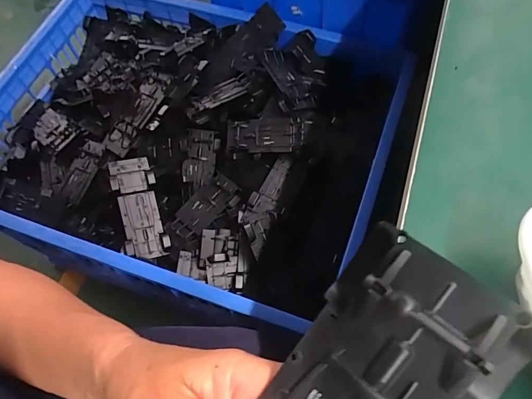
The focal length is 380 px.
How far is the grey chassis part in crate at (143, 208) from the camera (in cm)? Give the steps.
Endpoints: (128, 159), (150, 260)
Physical size ≈ 20.0 cm
Size in the image = √((150 − 128)² + (260 − 159)²) = 103 px
Distance from the camera = focal length × physical size / size in the image = 380 × 20.0 / 103 = 73.8 cm
